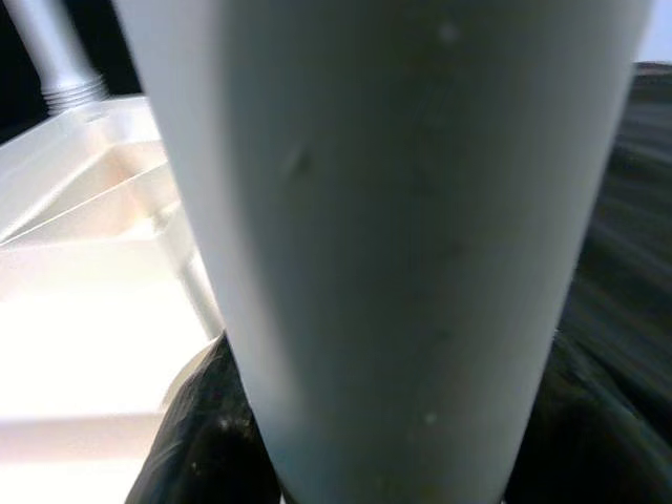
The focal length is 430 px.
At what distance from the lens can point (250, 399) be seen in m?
0.061

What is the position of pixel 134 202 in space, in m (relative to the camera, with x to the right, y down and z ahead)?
(-0.128, -0.029, 0.267)

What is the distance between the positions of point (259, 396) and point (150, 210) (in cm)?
23.4

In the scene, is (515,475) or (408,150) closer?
(408,150)

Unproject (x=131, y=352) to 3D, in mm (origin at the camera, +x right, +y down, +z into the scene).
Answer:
(-86, 44, 178)

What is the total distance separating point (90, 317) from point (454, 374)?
0.193 meters

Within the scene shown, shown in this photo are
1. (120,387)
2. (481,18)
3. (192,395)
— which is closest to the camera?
(481,18)

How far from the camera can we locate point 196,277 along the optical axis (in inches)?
8.39

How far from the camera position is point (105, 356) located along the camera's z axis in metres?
0.177

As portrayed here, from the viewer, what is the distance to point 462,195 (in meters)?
0.045

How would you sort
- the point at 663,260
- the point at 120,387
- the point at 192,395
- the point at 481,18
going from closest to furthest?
the point at 481,18, the point at 192,395, the point at 120,387, the point at 663,260

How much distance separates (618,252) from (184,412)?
0.244m

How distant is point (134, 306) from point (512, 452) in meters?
0.185

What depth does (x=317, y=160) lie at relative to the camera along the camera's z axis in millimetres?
43

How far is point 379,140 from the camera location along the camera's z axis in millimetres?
41

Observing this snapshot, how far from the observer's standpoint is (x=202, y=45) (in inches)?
1.61

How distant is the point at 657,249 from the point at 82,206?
33.7 cm

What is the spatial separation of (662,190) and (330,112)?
0.327 meters

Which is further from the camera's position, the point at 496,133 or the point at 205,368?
the point at 205,368

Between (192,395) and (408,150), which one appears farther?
(192,395)

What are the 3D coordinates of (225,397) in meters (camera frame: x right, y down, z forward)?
(-0.016, 0.022, 0.062)

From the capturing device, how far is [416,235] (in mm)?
46

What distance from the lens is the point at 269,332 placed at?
0.056m
